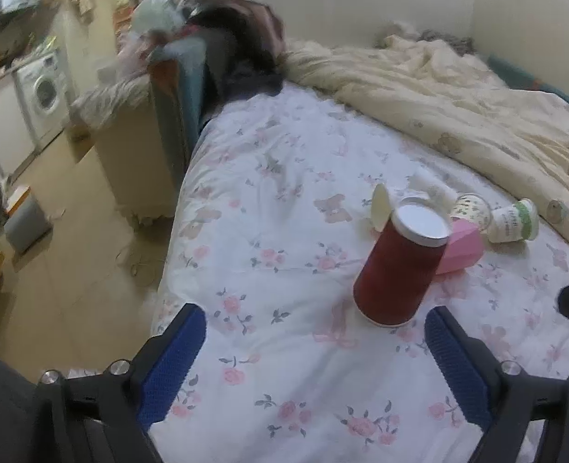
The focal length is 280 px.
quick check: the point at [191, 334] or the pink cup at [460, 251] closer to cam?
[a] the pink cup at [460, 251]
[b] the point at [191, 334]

[b] the point at [191, 334]

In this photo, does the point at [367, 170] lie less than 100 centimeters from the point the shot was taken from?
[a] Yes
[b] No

[a] Yes

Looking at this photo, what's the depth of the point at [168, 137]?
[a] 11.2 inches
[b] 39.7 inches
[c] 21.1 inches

[c] 21.1 inches

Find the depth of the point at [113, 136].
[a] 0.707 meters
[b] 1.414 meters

[a] 0.707 meters

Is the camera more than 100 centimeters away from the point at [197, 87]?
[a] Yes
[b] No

[b] No

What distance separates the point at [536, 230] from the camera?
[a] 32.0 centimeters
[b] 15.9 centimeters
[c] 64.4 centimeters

[a] 32.0 centimeters

